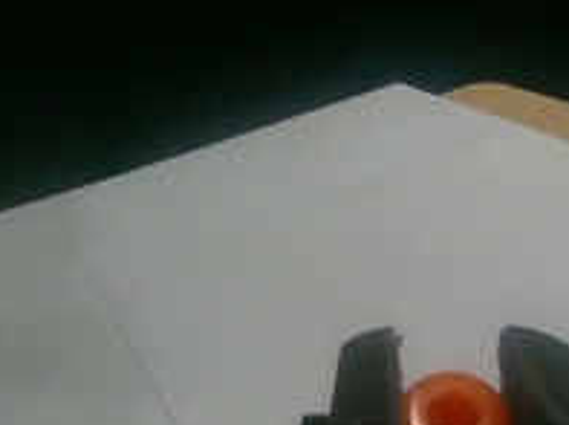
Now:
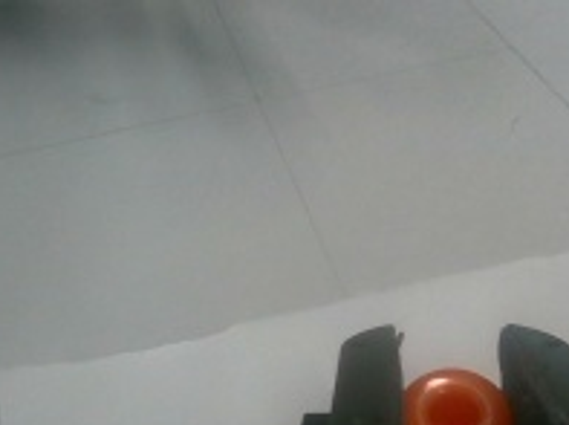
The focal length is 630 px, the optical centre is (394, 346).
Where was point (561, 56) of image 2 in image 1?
[191, 387]
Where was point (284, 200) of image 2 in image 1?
out of view
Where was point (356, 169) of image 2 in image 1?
out of view
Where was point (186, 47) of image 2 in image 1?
out of view
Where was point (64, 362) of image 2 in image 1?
out of view
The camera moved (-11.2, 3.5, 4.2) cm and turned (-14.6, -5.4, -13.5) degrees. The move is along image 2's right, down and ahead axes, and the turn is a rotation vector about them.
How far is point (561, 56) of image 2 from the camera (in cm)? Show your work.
Same point in image 1: (191, 387)
Lens distortion: small
Without the rotation = (191, 387) rotated by (14.6, 5.4, 13.5) degrees = (265, 185)
Disparity in x = 265 − 561 = -296 px
Pixels from centre = 265 − 394 = -129 px
Depth = (focal length × move right − pixels from centre × move ahead) / disparity = (630 × (-11.2) − (-129) × 4.2) / (-296) = (-7056 − (-541.8)) / (-296) = -6514.2 / (-296) = 22.0 cm
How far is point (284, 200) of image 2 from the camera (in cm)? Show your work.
Same point in image 1: out of view, so can't triangulate
Depth by eye ≈ 17.4 cm
